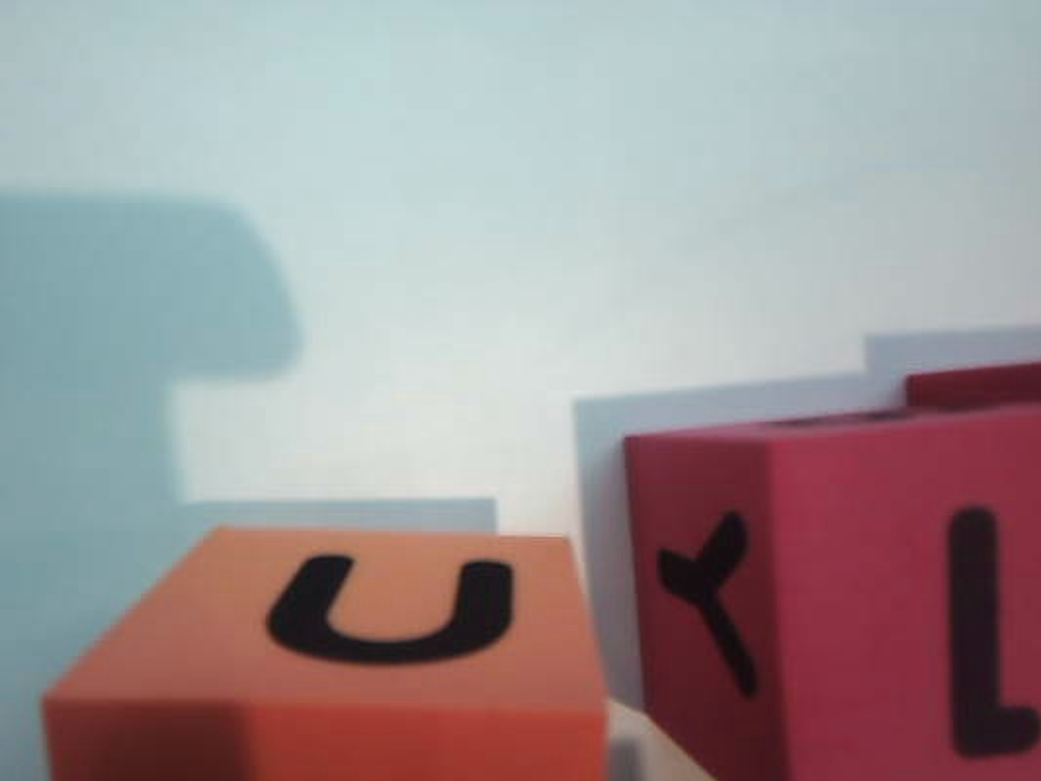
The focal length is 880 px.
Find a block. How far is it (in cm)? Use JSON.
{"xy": [336, 733], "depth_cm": 7.8}
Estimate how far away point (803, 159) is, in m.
0.15
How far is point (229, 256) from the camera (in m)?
0.15
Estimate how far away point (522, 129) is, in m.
0.15
